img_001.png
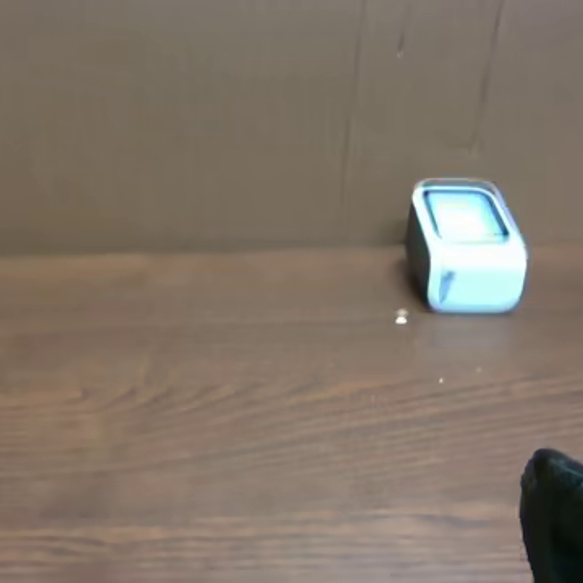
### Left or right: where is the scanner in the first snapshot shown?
right

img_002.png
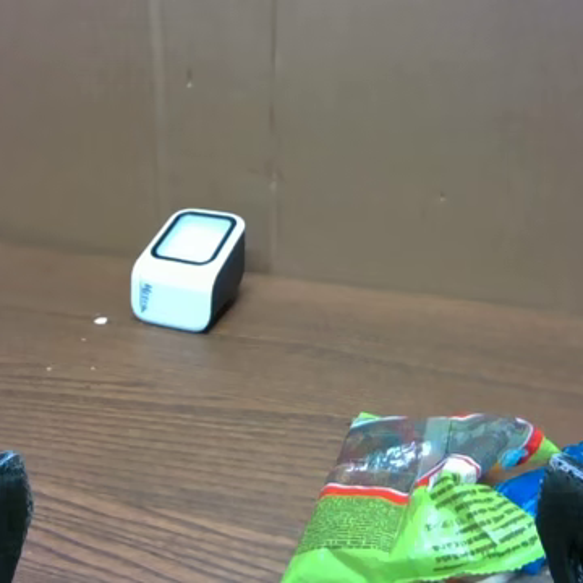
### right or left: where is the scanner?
left

